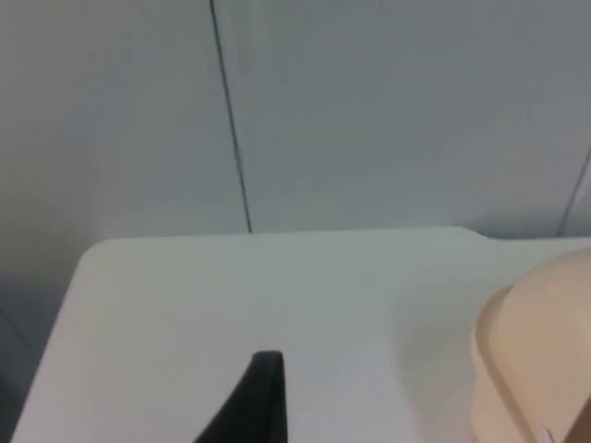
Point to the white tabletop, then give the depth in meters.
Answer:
[232, 304], 0.656 meters

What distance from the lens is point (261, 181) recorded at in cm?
67.1

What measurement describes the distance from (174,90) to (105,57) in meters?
0.07

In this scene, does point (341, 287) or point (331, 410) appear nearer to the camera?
point (331, 410)

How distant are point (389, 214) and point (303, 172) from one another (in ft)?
0.42

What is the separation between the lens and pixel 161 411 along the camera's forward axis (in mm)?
565

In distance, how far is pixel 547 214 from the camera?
2.325ft

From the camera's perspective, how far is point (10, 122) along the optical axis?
0.61 m

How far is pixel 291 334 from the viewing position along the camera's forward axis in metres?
0.62

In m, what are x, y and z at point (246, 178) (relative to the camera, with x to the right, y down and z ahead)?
(-0.063, -0.063, 0.669)

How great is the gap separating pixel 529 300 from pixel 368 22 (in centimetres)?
28.9

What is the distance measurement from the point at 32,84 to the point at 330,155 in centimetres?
31.8

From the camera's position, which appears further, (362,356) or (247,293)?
(247,293)

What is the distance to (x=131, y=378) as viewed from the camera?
593 mm

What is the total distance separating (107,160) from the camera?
0.65 m

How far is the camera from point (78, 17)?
0.53m

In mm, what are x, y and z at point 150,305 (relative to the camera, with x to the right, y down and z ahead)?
(-172, 86, 662)

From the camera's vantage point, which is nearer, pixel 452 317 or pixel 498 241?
pixel 452 317
